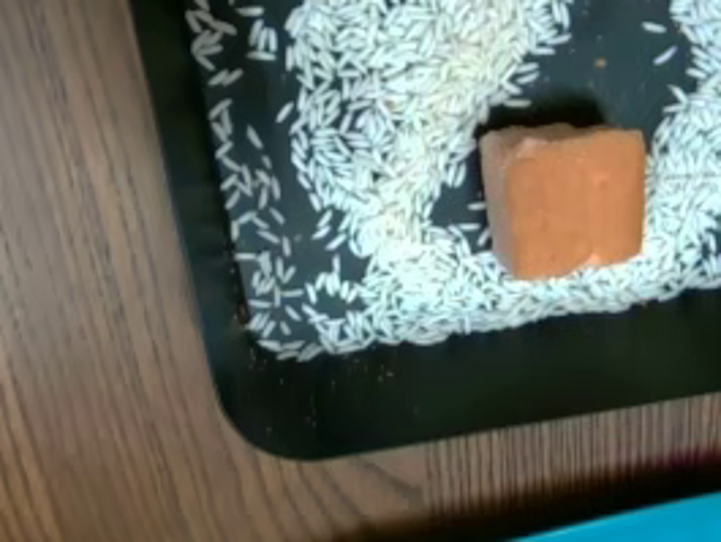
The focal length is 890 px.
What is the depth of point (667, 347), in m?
0.261
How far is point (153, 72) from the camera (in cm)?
22.6
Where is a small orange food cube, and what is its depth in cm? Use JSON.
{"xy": [561, 172], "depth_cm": 22.2}
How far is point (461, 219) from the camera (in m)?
0.248
